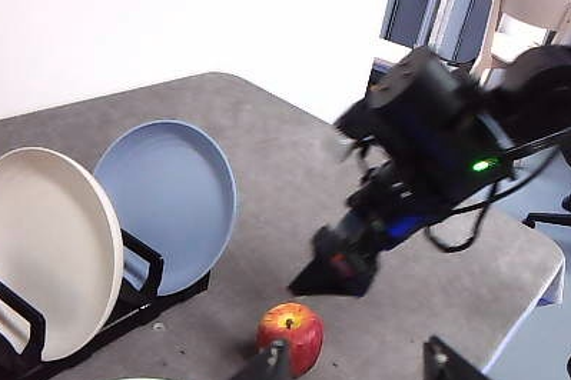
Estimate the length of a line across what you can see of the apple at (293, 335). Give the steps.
Real size ≈ 7.0 cm
Opposite edges: (266, 313), (318, 356)
Apparent size = sqrt((318 - 266)^2 + (356 - 313)^2) = 67 px
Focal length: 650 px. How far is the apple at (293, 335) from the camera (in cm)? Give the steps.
Depth = focal length * real size / apparent size = 650 * 7.0 / 67 = 67.9 cm
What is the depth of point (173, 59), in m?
1.220
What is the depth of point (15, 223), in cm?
63.8
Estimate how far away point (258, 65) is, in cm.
144.0
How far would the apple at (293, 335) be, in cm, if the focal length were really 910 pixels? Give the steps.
Depth = focal length * real size / apparent size = 910 * 7.0 / 67 = 95.1 cm
